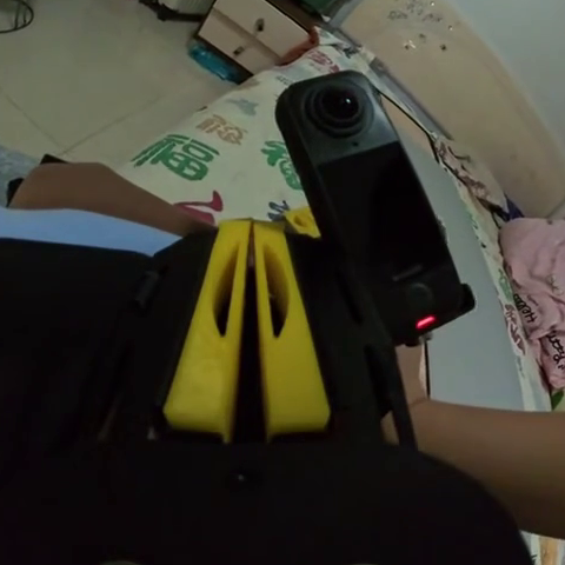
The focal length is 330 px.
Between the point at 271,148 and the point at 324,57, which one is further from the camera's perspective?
the point at 324,57

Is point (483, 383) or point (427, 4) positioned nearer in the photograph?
point (483, 383)

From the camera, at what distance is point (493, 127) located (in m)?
2.052

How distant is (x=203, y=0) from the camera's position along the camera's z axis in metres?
1.771

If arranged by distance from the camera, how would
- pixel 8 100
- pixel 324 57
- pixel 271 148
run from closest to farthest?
pixel 271 148
pixel 8 100
pixel 324 57

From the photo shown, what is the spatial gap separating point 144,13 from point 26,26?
3.107ft

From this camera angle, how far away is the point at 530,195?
2.293 m

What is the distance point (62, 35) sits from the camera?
3.803ft

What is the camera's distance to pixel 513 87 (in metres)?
1.824

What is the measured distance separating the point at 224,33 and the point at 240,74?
286 millimetres

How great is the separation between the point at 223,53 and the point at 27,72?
119.2 centimetres

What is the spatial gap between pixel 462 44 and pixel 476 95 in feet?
1.299

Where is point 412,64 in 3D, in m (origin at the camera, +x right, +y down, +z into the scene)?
(0.973, -1.498, 1.909)

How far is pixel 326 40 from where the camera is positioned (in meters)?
1.478

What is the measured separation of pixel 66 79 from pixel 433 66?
2332mm

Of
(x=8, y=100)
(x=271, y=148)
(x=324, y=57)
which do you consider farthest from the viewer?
(x=324, y=57)

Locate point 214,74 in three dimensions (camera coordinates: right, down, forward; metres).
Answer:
(-0.420, -1.308, 1.783)

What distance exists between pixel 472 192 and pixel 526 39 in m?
1.332

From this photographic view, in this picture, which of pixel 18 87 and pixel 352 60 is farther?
pixel 352 60

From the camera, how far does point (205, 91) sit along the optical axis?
5.390ft

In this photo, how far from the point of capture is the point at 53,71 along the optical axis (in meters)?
1.058

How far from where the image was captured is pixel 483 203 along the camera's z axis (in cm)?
179.3

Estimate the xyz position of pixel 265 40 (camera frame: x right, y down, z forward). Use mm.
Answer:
(-77, -1394, 1575)
